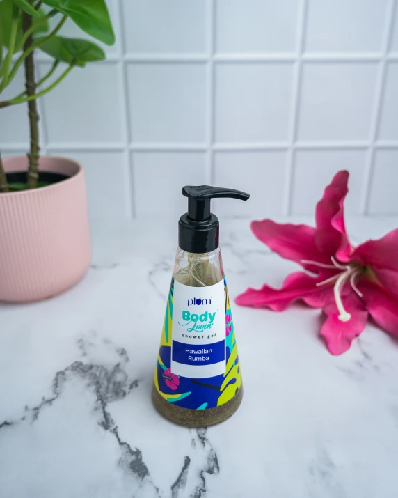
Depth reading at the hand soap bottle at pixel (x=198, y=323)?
53.3 centimetres

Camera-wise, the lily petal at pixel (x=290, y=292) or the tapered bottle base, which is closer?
the tapered bottle base

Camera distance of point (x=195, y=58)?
81.4 centimetres

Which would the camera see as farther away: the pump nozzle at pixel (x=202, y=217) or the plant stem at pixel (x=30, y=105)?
the plant stem

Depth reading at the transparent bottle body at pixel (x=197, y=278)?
54.4 centimetres

